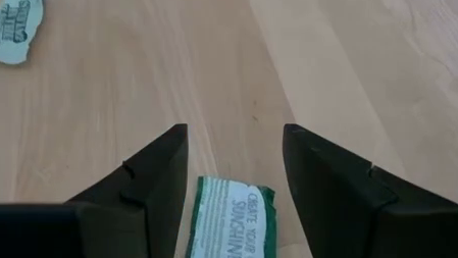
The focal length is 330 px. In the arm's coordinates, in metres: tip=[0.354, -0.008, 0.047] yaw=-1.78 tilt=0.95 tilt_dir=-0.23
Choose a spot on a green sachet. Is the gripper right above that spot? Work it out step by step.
Green sachet: pixel (231, 216)
Going straight down, the gripper lands at: (222, 185)
Offset right in the image: about 0.004 m
Offset up in the image: about -0.013 m
Image right, in the arm's axes = (cos(yaw), sin(yaw)) = (cos(-1.78), sin(-1.78)) = (-0.208, -0.978)
Image up, in the arm's axes = (-sin(yaw), cos(yaw)) = (0.978, -0.208)
Move = offset right * image right + offset up * image up = 0.004 * (-0.208, -0.978) + (-0.013) * (0.978, -0.208) = (-0.014, -0.001) m
Target = tip + move = (0.354, -0.008) + (-0.014, -0.001) = (0.340, -0.009) m
Distance to move = sqrt((-0.014)^2 + (-0.001)^2) = 0.014 m
Lined up (within 0.02 m)? 0.014 < 0.02, so yes
